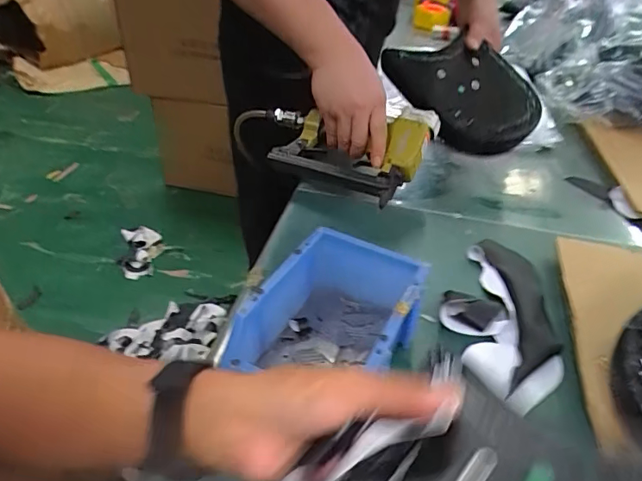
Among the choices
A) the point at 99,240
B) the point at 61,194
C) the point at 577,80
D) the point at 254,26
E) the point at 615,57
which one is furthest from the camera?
the point at 61,194

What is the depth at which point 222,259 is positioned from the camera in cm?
166.1

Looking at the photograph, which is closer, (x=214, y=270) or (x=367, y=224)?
(x=367, y=224)

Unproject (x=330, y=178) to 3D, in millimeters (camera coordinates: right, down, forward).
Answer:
(12, -84, 649)

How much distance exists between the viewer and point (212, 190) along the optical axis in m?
1.98

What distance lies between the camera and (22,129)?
2.37 metres

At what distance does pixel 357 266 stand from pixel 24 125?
2.48 meters

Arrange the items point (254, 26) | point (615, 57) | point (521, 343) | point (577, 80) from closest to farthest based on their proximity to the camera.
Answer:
point (521, 343) < point (254, 26) < point (615, 57) < point (577, 80)

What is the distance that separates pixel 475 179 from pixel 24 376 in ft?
2.05

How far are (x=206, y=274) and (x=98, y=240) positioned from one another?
47.5 centimetres

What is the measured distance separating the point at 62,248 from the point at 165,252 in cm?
38.4

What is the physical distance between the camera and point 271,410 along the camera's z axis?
257 millimetres

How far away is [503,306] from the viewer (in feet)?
1.64

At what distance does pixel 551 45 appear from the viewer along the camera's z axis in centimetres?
102.2

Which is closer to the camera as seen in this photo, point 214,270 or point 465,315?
point 465,315

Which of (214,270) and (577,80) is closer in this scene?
(577,80)

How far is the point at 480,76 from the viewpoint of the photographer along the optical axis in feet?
2.44

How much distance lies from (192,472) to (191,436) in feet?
0.07

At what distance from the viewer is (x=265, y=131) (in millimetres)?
734

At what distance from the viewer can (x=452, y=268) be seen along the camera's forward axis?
57.8 centimetres

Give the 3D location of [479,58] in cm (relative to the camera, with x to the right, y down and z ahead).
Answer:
(24.3, -28.0, 74.5)

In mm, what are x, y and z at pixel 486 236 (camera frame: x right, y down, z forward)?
(204, -5, 598)

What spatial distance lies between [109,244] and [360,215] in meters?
1.32
